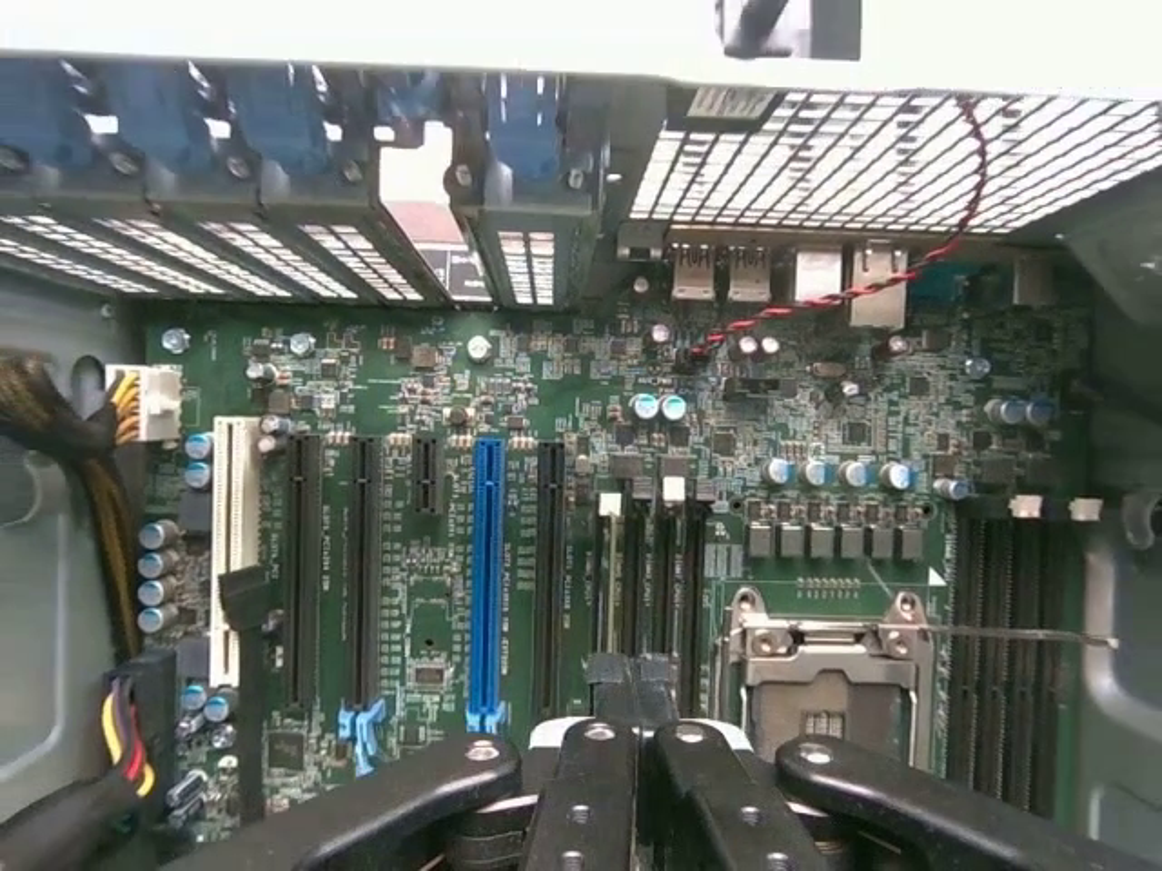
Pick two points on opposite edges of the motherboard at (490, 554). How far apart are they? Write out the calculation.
Real span ≈ 31.3 cm
Endpoints: (140, 565), (1066, 537)
Span in the image = sqrt((1066 - 140)^2 + (565 - 537)^2) = 926 px
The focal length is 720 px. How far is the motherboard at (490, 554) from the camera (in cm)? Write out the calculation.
Depth = focal length * real span / span in the image = 720 * 31.3 / 926 = 24.3 cm
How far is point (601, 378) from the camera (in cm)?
24.3
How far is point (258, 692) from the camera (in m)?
0.232
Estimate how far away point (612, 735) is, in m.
0.108
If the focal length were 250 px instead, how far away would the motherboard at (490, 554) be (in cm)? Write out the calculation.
Depth = focal length * real span / span in the image = 250 * 31.3 / 926 = 8.5 cm
